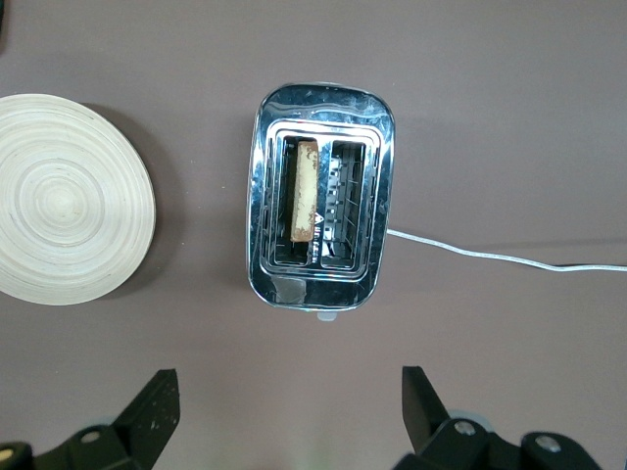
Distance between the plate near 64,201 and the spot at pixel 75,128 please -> It comes to 4.4 inches.
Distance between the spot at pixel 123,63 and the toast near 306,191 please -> It comes to 15.0 inches.
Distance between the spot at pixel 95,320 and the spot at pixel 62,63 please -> It comes to 15.5 inches.
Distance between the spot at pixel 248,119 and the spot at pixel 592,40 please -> It comes to 20.8 inches.
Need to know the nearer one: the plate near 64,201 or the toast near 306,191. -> The toast.
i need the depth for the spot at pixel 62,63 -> 21.3 inches from the camera.
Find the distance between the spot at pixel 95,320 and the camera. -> I'd estimate 24.1 inches.
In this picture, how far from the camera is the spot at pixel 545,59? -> 22.2 inches.
